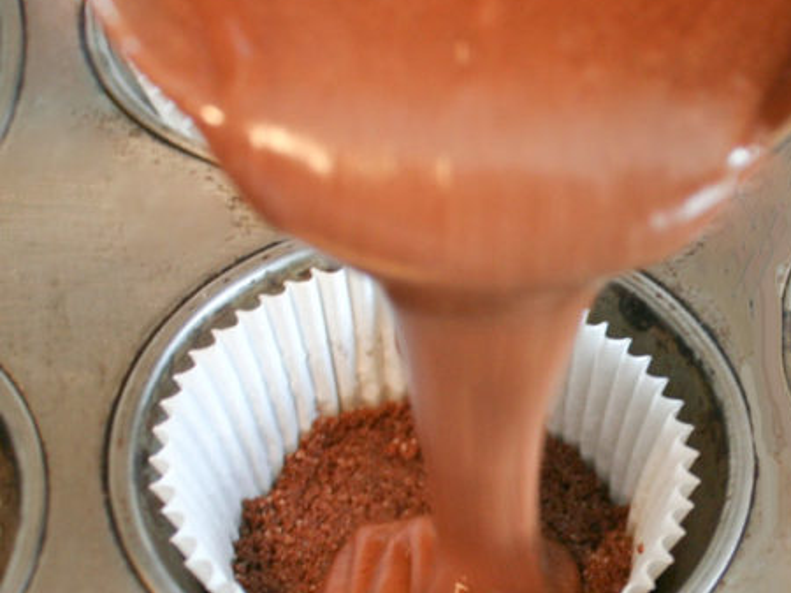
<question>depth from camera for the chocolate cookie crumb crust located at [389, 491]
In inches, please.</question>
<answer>Approx. 8.7 inches</answer>
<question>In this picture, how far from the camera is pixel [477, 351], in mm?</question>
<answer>Approx. 167 millimetres</answer>
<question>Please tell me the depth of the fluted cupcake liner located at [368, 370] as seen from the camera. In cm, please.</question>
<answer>Approx. 22.8 centimetres</answer>
